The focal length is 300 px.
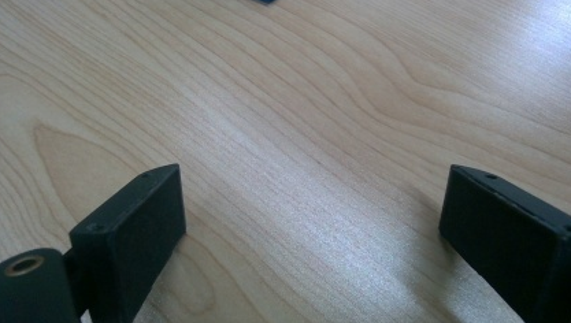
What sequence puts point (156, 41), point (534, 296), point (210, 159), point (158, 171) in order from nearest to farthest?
point (534, 296)
point (158, 171)
point (210, 159)
point (156, 41)

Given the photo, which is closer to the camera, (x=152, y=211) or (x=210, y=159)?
(x=152, y=211)

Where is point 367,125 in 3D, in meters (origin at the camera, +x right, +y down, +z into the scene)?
(0.033, -0.015, 0.119)

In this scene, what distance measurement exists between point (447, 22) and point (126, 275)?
0.170 m

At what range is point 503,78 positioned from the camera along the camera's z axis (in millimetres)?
130

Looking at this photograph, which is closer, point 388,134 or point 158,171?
point 158,171

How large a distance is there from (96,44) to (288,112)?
101mm

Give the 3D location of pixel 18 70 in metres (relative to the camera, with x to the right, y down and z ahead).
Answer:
(-0.122, -0.042, 0.134)

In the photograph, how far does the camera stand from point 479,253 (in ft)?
0.243

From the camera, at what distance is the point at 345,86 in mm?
129

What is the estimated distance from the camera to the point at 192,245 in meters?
0.098

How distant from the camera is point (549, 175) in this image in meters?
0.108

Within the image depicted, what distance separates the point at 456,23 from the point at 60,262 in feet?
0.589

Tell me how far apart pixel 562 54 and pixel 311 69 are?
0.116 meters

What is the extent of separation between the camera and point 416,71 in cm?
13.2

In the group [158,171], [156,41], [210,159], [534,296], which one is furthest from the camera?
[156,41]

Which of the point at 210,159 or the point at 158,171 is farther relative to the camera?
the point at 210,159

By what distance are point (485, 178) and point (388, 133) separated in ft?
0.149

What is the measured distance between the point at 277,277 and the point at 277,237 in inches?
0.49

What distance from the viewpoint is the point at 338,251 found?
0.097 metres

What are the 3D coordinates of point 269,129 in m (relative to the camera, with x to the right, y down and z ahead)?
(-0.007, -0.013, 0.119)

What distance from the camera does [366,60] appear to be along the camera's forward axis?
0.136 metres

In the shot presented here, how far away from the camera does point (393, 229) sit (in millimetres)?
100
